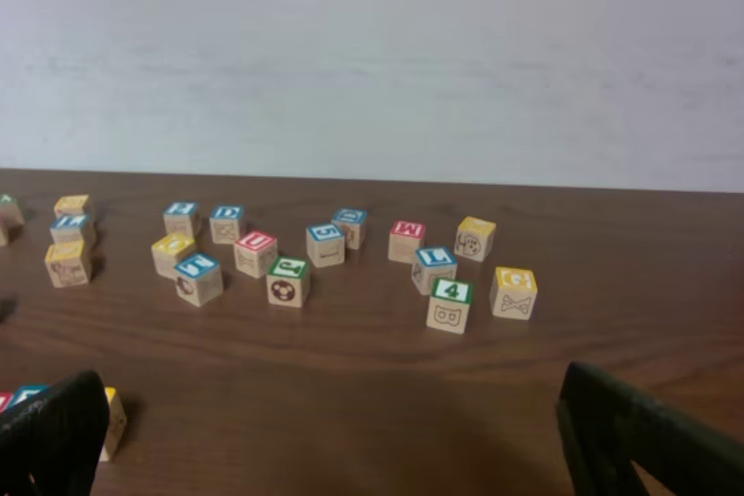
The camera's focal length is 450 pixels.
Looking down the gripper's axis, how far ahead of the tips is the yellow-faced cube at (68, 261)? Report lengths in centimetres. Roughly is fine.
28 centimetres
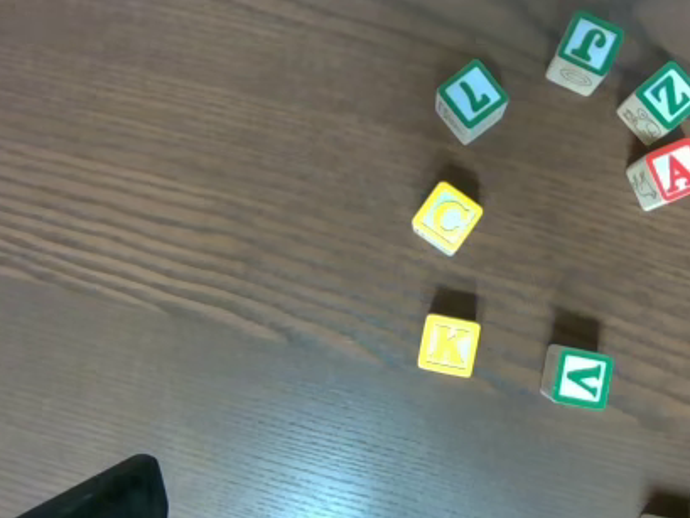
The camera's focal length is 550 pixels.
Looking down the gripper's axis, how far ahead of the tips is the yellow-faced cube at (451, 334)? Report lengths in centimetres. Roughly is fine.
19 centimetres
